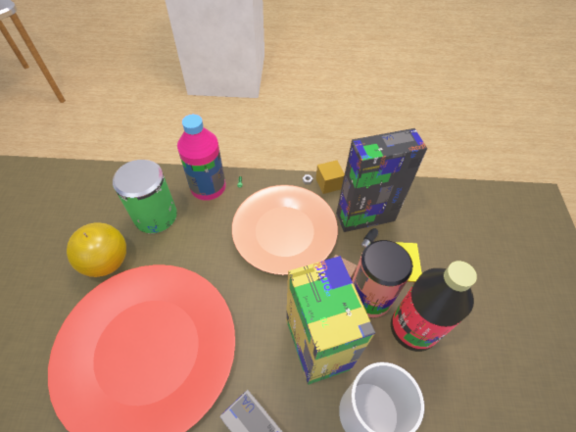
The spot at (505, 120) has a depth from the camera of 185.4 cm.
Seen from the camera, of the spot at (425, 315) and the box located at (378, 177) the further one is the box located at (378, 177).
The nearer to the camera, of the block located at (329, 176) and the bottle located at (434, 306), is the bottle.
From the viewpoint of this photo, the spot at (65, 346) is 53.4 cm away.
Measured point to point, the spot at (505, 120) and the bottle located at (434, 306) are 173.7 cm apart.
